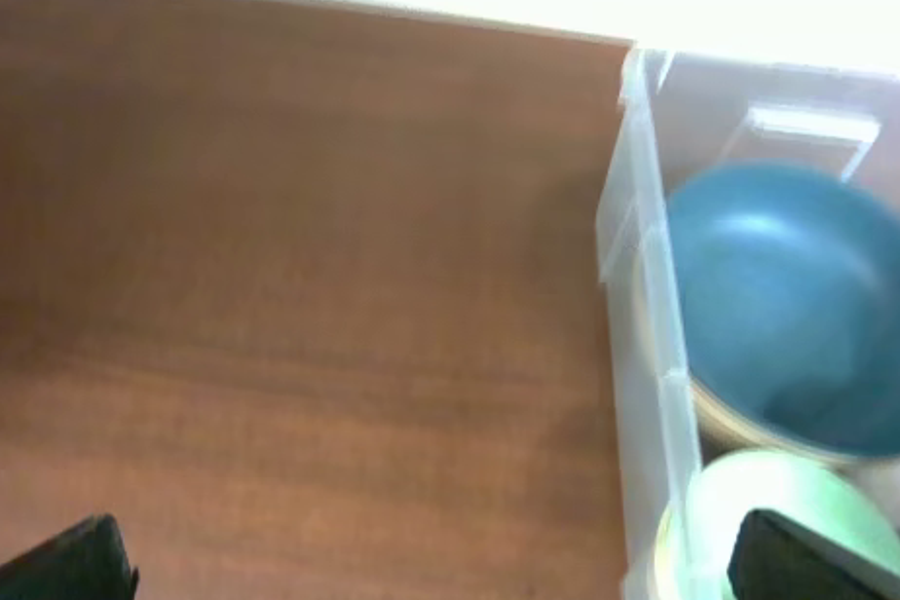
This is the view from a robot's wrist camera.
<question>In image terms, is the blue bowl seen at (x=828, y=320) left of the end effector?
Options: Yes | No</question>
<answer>No</answer>
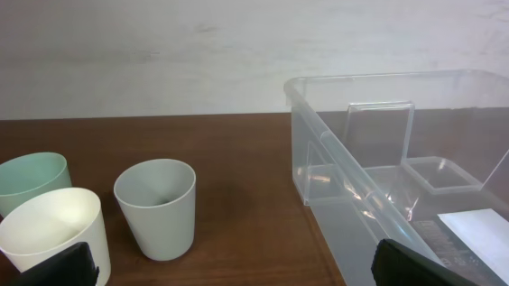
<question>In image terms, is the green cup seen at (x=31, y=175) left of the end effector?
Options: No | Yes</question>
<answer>Yes</answer>
